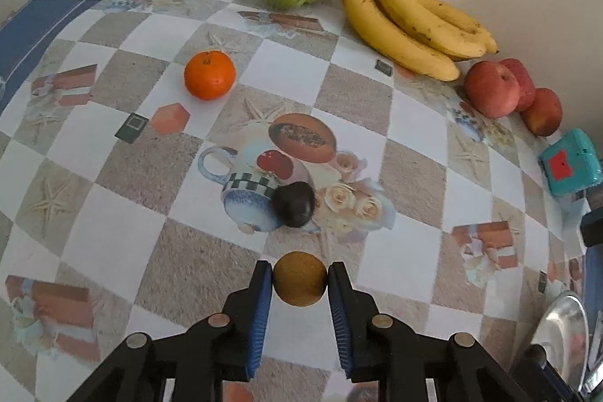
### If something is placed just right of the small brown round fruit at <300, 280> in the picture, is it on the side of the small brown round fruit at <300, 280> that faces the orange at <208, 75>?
No

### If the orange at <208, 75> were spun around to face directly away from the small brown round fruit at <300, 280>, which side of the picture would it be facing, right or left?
Left

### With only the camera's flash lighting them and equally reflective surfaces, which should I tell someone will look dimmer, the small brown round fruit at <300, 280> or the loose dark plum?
The loose dark plum

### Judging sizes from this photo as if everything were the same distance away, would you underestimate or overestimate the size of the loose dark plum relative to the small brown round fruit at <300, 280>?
Underestimate

